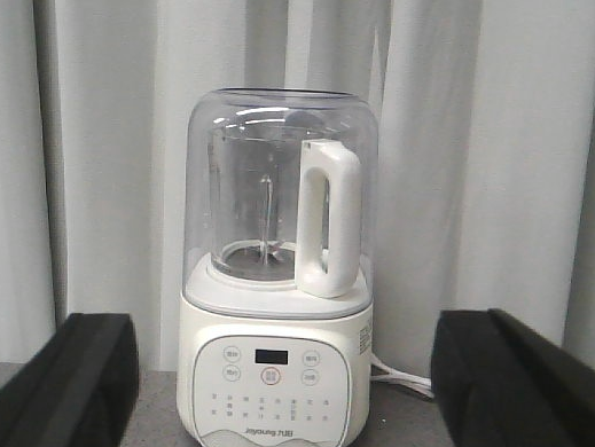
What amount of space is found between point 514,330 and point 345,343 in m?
0.446

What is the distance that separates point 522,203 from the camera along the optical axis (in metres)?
0.692

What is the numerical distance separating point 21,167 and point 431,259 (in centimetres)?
51.3

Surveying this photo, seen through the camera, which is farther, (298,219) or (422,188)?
(422,188)

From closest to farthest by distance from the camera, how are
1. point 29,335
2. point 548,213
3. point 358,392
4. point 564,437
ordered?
point 564,437 → point 358,392 → point 548,213 → point 29,335

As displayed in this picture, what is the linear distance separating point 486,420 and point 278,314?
0.457 m

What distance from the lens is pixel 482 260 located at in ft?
2.350

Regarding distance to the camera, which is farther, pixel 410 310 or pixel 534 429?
pixel 410 310

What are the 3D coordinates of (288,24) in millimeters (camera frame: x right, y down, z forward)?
(-11, -230, 649)

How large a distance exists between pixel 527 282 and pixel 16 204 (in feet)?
2.078

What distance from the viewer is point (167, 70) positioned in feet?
2.157

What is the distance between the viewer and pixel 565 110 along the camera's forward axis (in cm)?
65.3

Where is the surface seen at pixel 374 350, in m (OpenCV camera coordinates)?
(0.098, 0.162, 0.738)

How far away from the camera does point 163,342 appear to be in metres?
0.745

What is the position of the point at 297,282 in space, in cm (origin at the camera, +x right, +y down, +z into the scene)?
(0.0, 5.9, 57.2)

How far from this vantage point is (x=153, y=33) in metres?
0.673

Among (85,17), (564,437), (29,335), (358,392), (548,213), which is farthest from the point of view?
(29,335)

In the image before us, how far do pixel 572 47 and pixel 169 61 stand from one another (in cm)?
45.4

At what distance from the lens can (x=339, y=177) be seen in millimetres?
518

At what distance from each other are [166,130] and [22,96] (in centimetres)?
17.2

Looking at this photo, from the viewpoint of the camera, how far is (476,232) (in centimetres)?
71.1

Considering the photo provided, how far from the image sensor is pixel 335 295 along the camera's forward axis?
0.552 meters

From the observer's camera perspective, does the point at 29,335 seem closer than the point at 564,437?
No
